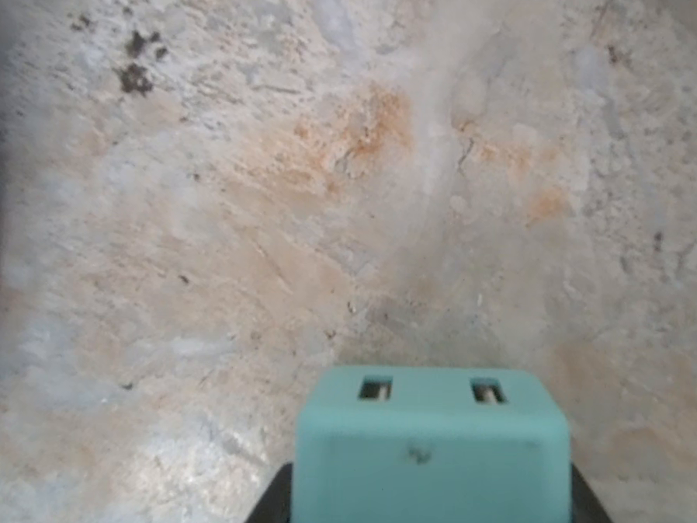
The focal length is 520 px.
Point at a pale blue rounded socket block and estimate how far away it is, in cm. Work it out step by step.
Location: (429, 473)
Edge pixels: (292, 496), (570, 496)
Span in the image = 570 - 292 = 278 px
Actual span ≈ 3.9 cm
Distance = focal length * actual span / span in the image = 520 * 3.9 / 278 = 7.3 cm
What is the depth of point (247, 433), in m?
0.098
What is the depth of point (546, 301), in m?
0.098
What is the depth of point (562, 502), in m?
0.074
